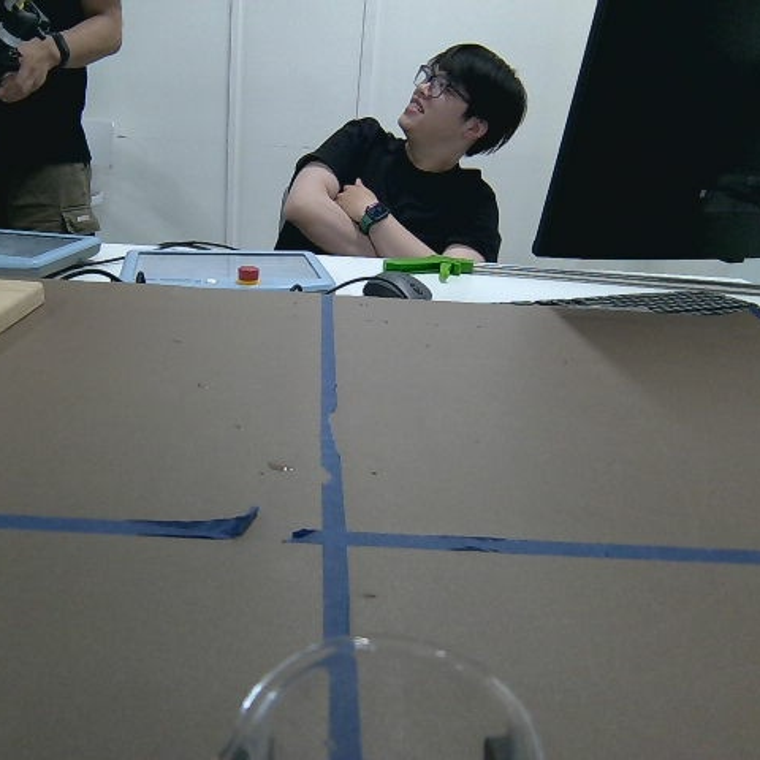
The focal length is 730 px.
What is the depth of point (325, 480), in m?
0.352
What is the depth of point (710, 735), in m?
0.219
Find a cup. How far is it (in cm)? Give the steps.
Location: (352, 697)
Edge pixels: (246, 698), (515, 698)
Size in the image = 515 - 246 = 269 px
Actual size ≈ 8.3 cm
Distance = focal length · actual size / size in the image = 730 · 8.3 / 269 = 22.5 cm
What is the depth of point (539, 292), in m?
1.171
